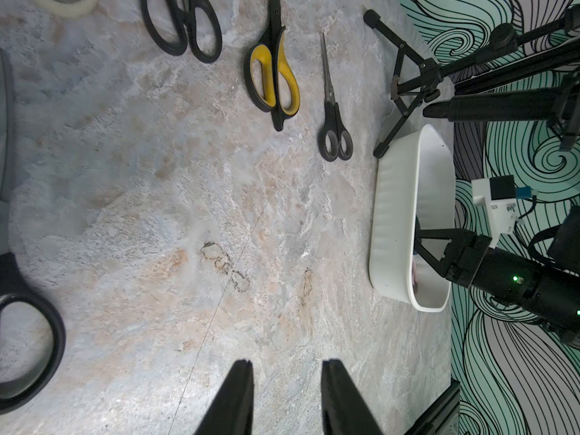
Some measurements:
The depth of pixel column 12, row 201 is 5 inches.
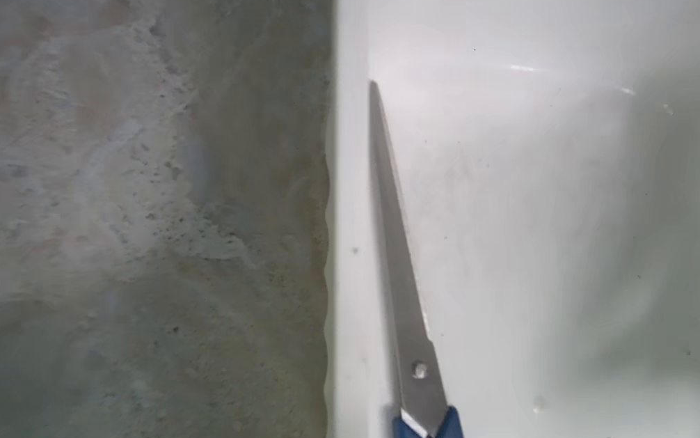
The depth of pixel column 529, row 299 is 6 inches.
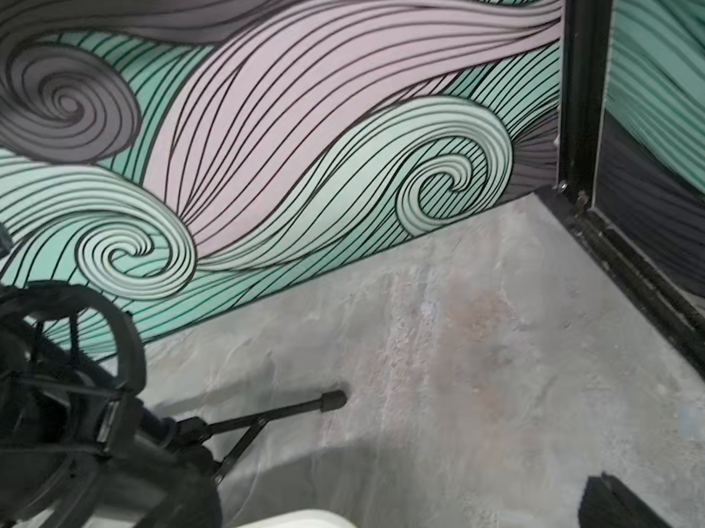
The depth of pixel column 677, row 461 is 10 inches.
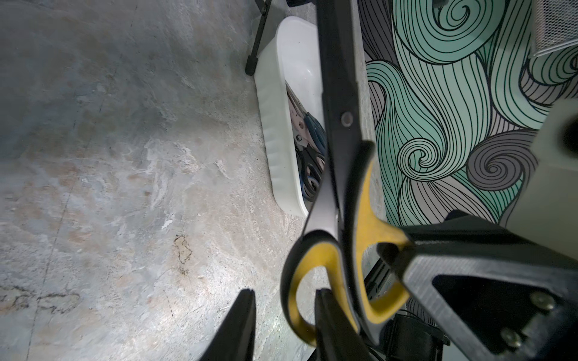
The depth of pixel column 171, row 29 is 8 inches.
